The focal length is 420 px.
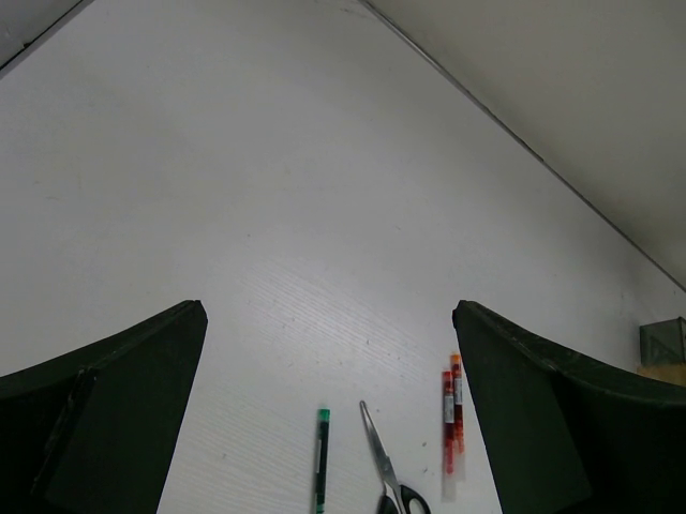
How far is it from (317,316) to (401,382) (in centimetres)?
12.2

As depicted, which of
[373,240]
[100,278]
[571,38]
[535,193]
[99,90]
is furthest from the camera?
[535,193]

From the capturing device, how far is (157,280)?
1.229 feet

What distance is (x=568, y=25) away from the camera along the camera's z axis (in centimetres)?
53.8

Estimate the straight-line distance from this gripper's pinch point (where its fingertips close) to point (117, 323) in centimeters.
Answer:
27.8

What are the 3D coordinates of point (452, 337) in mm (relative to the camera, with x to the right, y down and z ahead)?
(131, 91, 513)

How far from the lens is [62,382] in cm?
7.6

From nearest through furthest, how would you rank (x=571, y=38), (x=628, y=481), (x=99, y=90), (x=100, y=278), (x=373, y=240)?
(x=628, y=481), (x=100, y=278), (x=99, y=90), (x=373, y=240), (x=571, y=38)

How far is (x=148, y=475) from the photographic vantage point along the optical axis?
0.351 ft

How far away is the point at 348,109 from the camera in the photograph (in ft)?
1.73

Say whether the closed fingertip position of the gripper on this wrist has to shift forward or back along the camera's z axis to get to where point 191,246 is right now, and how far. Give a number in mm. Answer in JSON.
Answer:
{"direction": "forward", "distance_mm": 247}

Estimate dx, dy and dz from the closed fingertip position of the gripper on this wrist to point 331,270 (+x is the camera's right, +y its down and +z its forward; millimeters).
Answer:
(-10, -8, 310)

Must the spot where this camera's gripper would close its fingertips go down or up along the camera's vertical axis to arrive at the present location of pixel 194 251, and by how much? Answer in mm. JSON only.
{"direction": "up", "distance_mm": 28}

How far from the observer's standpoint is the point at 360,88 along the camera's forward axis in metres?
0.55

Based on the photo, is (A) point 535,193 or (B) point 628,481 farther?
(A) point 535,193

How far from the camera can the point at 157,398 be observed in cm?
11.1

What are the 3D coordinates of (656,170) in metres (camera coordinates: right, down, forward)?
(0.497, -0.148, 0.663)

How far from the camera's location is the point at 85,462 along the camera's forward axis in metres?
0.08

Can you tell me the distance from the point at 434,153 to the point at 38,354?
49.6cm

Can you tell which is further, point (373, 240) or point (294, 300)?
point (373, 240)

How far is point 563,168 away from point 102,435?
0.80 metres

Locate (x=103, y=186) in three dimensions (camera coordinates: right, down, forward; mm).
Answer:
(-218, -69, 373)

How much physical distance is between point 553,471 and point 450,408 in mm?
426

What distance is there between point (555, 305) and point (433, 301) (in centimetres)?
22.8

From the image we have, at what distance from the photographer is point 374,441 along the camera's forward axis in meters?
0.43

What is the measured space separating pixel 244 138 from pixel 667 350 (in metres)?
0.70
